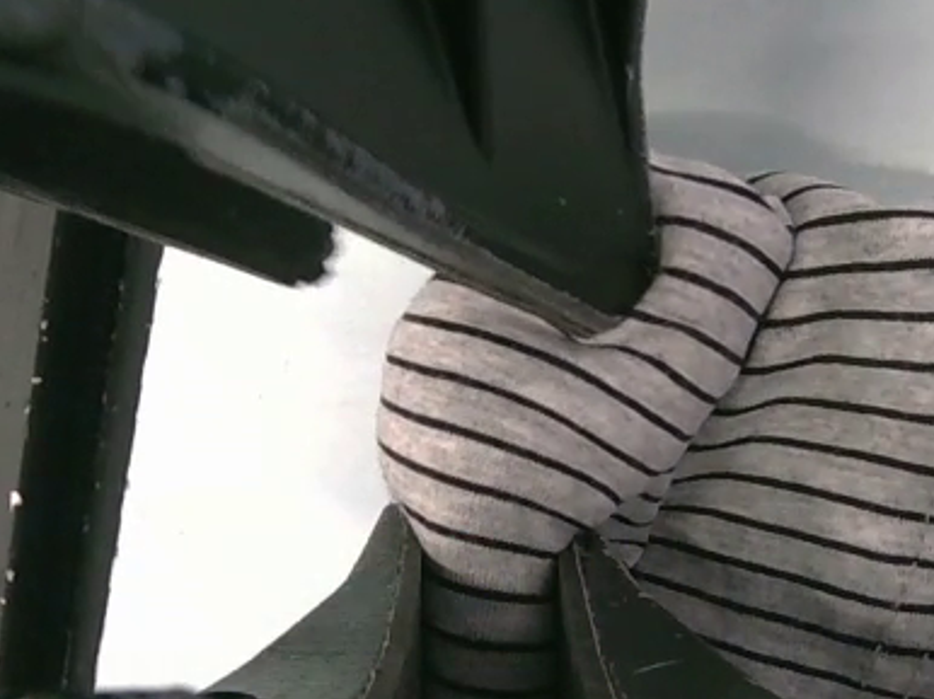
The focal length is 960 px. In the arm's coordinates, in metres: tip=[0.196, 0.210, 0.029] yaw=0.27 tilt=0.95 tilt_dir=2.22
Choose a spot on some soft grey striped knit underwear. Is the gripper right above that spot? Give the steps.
Soft grey striped knit underwear: pixel (932, 455)
Spot straight below the gripper: (561, 490)
Offset right in the picture ≈ 0.062 m
Offset up in the picture ≈ 0.011 m
Picture right, in the arm's axes = (cos(yaw), sin(yaw)) = (cos(0.27), sin(0.27)) = (0.964, 0.267)
Picture up, in the arm's axes = (-sin(yaw), cos(yaw)) = (-0.267, 0.964)
Move = offset right × picture right + offset up × picture up = 0.062 × (0.964, 0.267) + 0.011 × (-0.267, 0.964) = (0.057, 0.027) m
New position = tip + move = (0.196, 0.210) + (0.057, 0.027) = (0.253, 0.237) m
Length of the move = √(0.057² + 0.027²) = 0.063 m
Lined up (within 0.02 m)? 0.063 ≥ 0.02, so no
